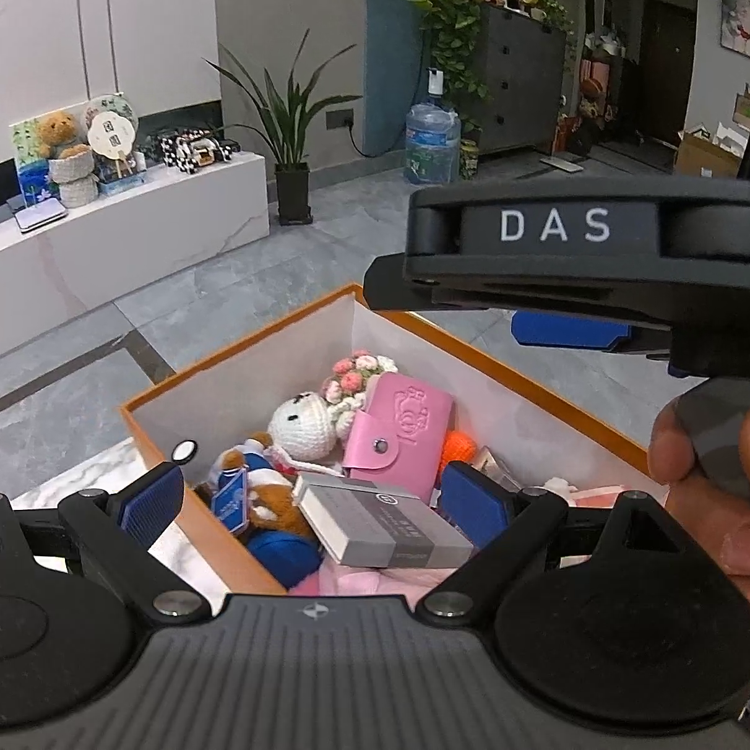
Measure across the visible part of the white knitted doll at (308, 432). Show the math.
Real span ≈ 5.5 cm
Endpoints: (267, 429), (336, 434)
Span in pixels = √((336 - 267)² + (434 - 429)²) = 69 px
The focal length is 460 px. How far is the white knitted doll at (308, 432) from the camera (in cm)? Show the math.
Distance from the camera = focal length × real span / span in pixels = 460 × 5.5 / 69 = 36.7 cm
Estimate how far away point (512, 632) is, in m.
0.051
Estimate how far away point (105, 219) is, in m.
1.213
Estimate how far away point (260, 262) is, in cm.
151.5
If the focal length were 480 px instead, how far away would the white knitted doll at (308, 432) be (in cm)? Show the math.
Distance from the camera = focal length × real span / span in pixels = 480 × 5.5 / 69 = 38.3 cm
